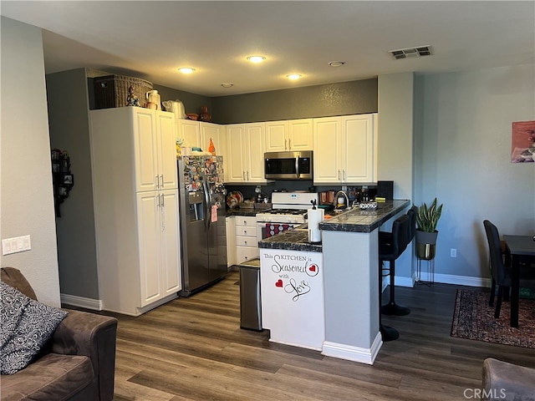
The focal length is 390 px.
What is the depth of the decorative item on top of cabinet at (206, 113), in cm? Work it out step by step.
Endpoints: (205, 106), (205, 122)
True span ≈ 23.2 cm
Apparent span = 122 - 106 = 16 px
Depth = focal length × true span / apparent span = 390 × 23.2 / 16 = 565.5 cm
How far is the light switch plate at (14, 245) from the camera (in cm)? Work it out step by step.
Endpoints: (1, 247), (31, 242)
True span ≈ 21.6 cm
Apparent span = √((31 - 1)² + (247 - 242)²) = 30 px
Depth = focal length × true span / apparent span = 390 × 21.6 / 30 = 280.8 cm
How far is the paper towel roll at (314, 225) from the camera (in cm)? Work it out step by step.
Endpoints: (315, 208), (315, 242)
True span ≈ 28.0 cm
Apparent span = 242 - 208 = 34 px
Depth = focal length × true span / apparent span = 390 × 28.0 / 34 = 321.2 cm
